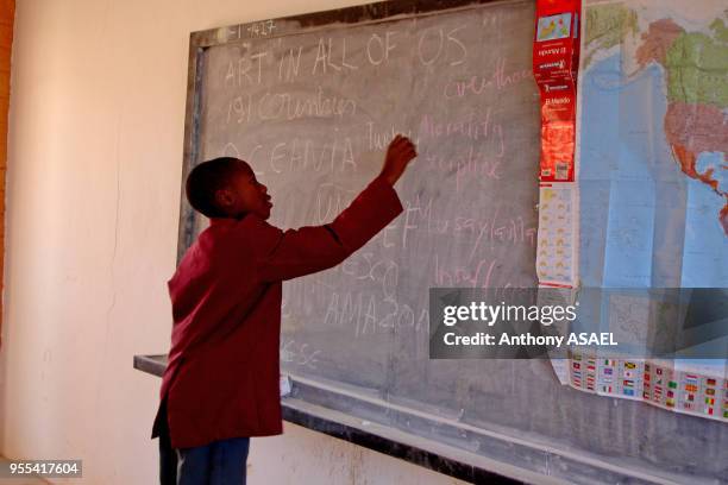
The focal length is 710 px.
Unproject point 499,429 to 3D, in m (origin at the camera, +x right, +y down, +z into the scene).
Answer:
(0.35, 0.49, 1.88)

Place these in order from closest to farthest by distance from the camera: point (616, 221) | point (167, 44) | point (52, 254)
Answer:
1. point (616, 221)
2. point (167, 44)
3. point (52, 254)

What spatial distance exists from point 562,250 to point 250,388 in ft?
2.77

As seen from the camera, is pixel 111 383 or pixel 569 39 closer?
pixel 569 39

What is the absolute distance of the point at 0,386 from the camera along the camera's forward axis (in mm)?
4297

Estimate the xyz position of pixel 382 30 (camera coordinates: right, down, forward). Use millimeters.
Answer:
(56, -650, 2188)

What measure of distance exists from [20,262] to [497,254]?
3259mm

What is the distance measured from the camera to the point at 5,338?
427 cm

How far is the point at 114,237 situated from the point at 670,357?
2609 mm

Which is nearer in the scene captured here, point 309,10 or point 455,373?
point 455,373

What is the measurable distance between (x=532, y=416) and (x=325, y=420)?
65cm

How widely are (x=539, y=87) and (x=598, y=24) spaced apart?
205 mm

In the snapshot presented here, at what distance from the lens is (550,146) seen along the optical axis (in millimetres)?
1777

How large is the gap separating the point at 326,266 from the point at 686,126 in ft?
2.84

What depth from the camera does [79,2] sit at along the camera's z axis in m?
3.71

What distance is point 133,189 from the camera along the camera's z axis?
128 inches

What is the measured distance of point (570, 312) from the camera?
1.76 m

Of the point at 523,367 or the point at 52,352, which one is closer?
the point at 523,367

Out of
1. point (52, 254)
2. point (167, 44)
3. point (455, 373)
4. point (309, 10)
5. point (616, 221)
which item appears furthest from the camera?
point (52, 254)

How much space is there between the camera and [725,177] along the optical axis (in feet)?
4.90

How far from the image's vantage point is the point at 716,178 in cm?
151

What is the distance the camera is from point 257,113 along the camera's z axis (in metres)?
2.59

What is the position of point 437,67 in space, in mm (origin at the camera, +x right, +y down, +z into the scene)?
(209, -502, 2043)
